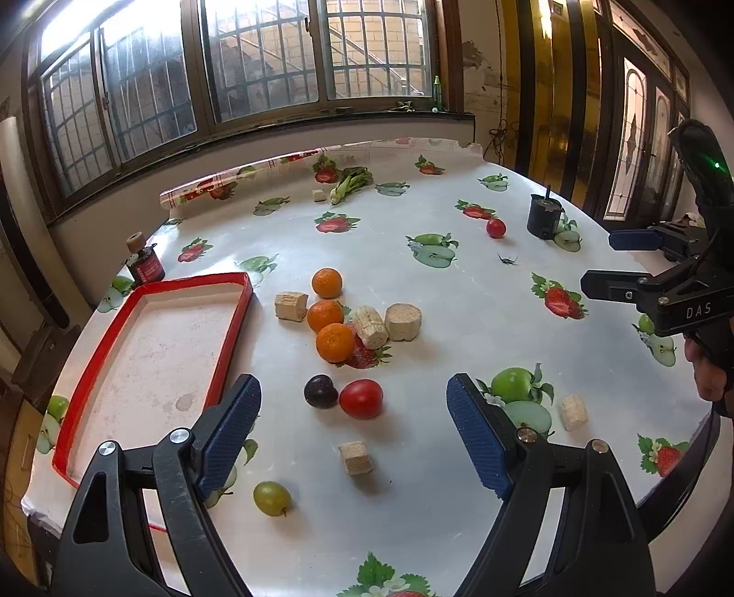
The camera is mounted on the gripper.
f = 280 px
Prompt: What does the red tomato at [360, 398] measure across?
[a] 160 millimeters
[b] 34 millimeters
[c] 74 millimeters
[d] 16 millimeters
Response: b

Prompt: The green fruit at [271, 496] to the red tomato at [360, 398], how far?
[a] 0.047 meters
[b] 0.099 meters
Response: b

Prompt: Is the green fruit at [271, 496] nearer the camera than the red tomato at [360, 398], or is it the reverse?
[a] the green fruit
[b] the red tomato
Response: a

